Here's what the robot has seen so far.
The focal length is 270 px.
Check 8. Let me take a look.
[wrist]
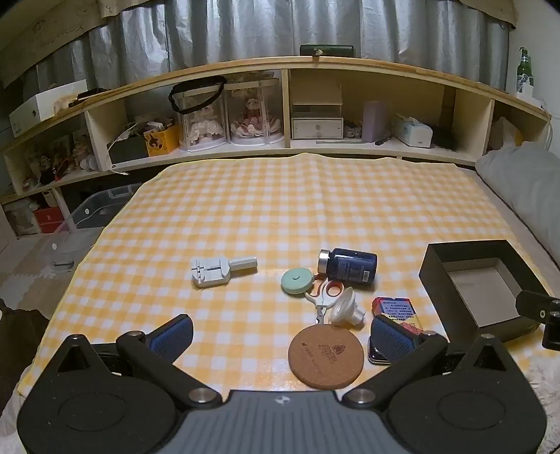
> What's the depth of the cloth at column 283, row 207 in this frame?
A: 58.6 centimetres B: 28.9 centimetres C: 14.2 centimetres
A
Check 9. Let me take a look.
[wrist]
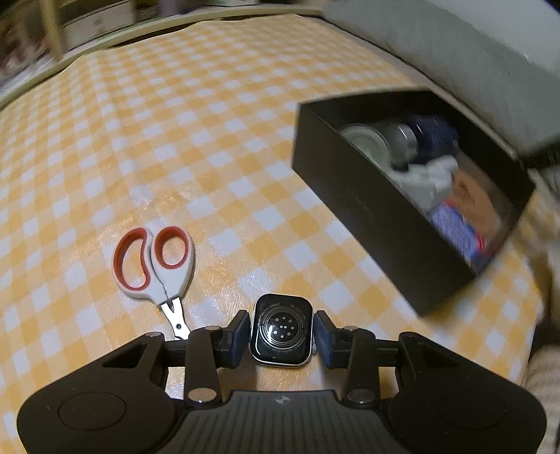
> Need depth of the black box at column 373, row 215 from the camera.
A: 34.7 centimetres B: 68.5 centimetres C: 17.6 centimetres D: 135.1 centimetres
C
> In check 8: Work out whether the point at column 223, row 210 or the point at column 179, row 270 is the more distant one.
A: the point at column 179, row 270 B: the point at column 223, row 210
B
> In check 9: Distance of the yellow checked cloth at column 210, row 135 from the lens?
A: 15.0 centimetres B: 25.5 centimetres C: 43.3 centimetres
B
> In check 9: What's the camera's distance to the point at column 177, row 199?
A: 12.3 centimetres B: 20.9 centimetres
B
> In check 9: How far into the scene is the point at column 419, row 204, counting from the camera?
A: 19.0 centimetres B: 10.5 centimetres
A
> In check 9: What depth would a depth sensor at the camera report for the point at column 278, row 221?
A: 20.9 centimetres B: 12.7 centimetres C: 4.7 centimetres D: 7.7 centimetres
A
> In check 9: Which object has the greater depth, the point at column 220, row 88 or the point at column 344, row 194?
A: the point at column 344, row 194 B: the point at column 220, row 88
B
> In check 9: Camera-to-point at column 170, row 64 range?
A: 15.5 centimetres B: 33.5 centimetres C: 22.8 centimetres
B
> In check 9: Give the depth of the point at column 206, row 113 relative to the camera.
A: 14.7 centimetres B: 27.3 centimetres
B
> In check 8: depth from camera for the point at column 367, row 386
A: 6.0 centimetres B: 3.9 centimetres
A
